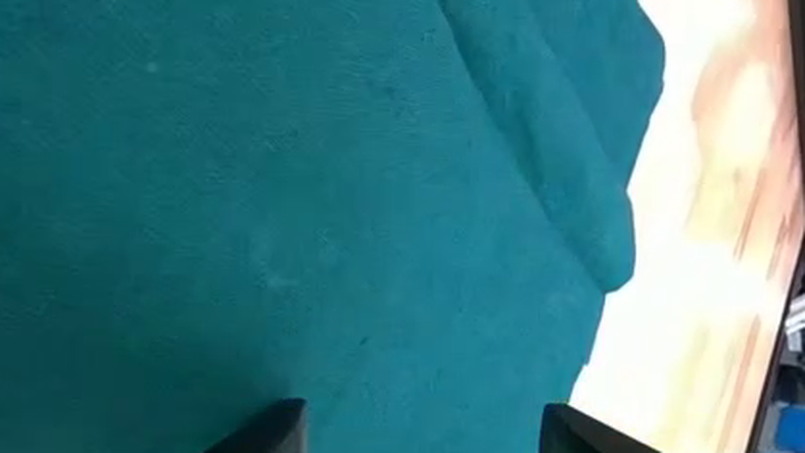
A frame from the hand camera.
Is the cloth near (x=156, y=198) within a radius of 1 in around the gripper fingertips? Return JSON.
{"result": false}
